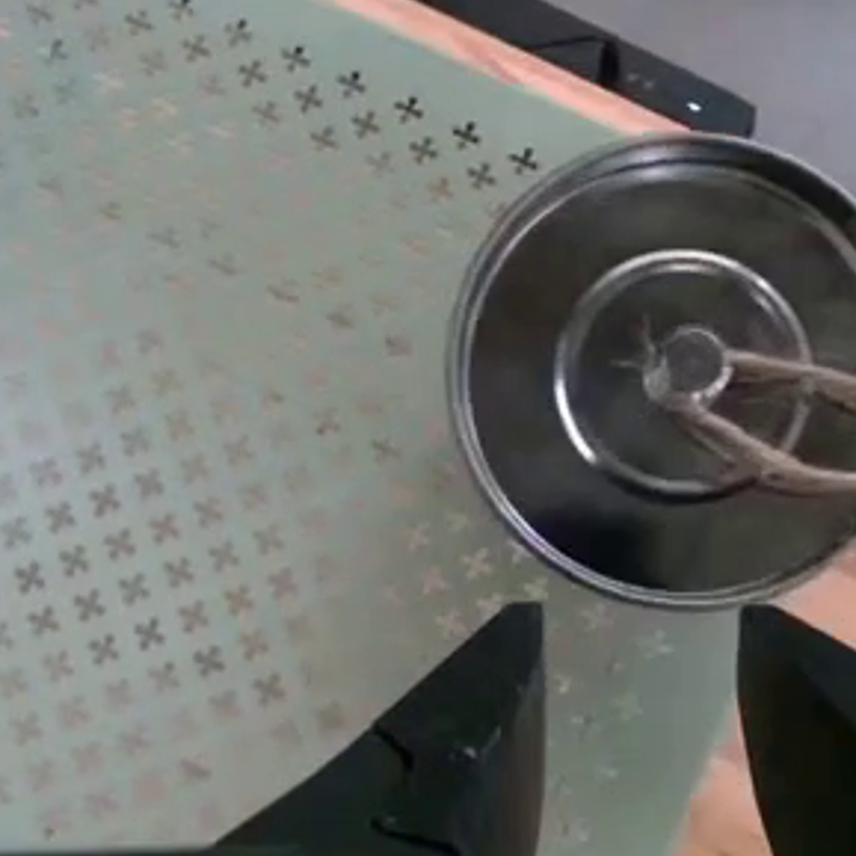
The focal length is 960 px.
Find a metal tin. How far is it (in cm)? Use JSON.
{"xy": [682, 238], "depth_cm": 15.4}
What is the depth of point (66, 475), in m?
0.232
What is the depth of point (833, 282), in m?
0.153
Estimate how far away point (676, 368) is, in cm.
15.0
